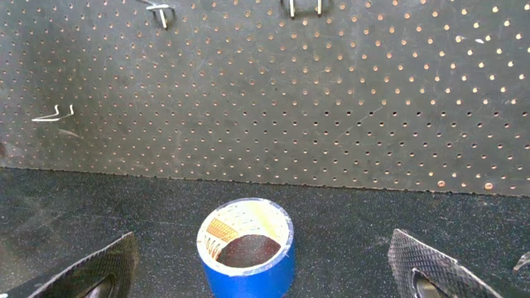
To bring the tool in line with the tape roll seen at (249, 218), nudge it left.
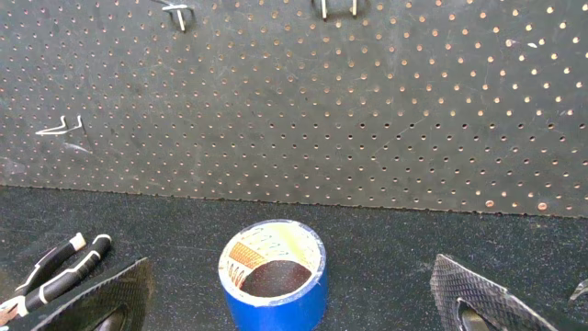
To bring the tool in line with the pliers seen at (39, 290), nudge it left.
